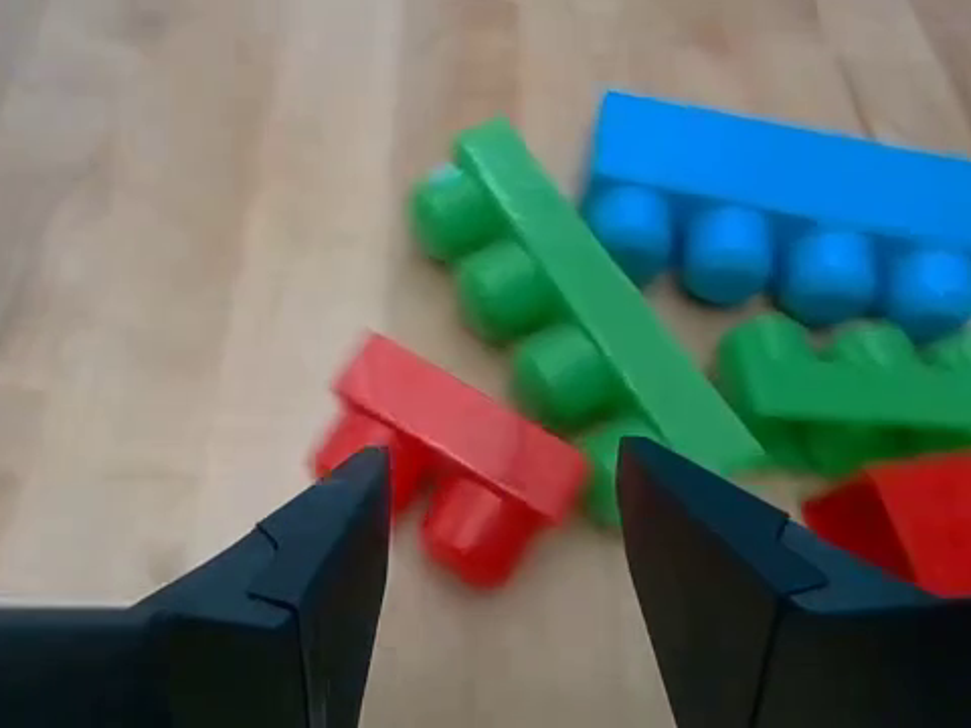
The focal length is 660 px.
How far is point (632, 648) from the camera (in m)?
0.162
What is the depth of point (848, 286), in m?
0.192
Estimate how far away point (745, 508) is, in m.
0.078
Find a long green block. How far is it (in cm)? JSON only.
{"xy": [579, 322], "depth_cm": 17.1}
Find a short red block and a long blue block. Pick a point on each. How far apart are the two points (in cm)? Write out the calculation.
Short red block: at (460, 456), depth ≈ 14.9 cm
Long blue block: at (793, 193), depth ≈ 19.9 cm
Difference in the image plane ≈ 12.8 cm
Depth difference = 19.9 − 14.9 = 5.0 cm
Total distance = √(difference in the image plane² + depth difference²) = √(12.8² + 5.0²) = 13.7 cm
